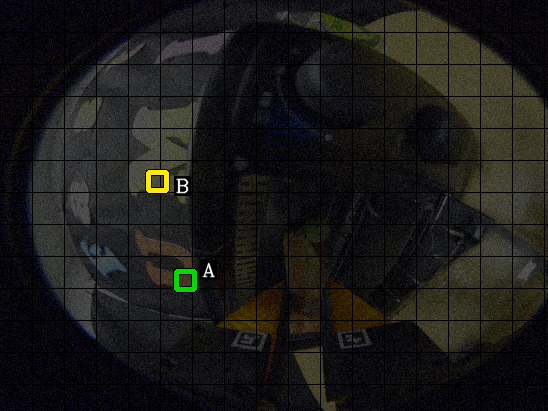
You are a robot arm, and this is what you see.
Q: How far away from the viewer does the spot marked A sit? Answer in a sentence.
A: Seen from the camera, the spot marked A lies at a depth of 63.7cm.
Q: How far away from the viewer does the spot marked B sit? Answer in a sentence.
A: The distance between the camera and the spot marked B comes out to 53.4cm.
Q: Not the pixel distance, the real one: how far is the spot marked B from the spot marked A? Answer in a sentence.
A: The distance of the spot marked B from the spot marked A is about 44.1cm.
